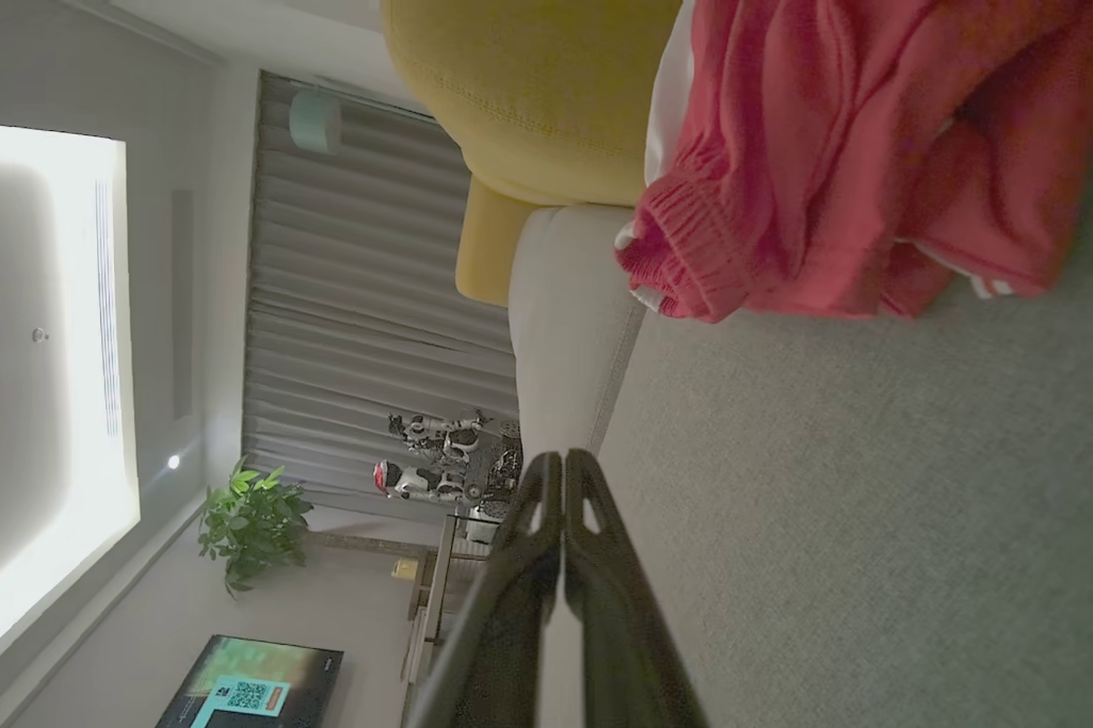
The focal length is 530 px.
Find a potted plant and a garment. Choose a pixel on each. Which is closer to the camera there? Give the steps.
Potted plant: pixel (256, 510), depth ≈ 345.3 cm
Garment: pixel (878, 168), depth ≈ 12.9 cm
Compare the depths: 12.9 < 345.3
Closer: garment
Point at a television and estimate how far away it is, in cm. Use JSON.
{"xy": [246, 707], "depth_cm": 254.3}
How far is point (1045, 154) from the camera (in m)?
0.115
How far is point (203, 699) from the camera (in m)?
2.531
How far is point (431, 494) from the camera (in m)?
3.951
